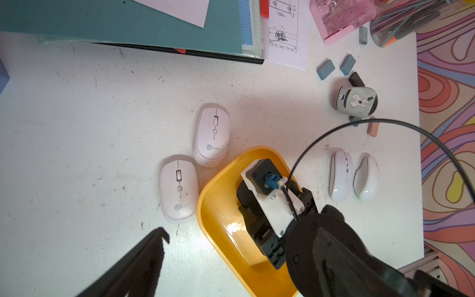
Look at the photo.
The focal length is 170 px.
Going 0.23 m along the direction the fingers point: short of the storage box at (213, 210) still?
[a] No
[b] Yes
a
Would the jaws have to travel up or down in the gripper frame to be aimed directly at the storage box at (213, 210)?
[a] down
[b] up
a
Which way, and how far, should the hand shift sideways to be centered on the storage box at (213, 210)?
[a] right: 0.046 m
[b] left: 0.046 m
b
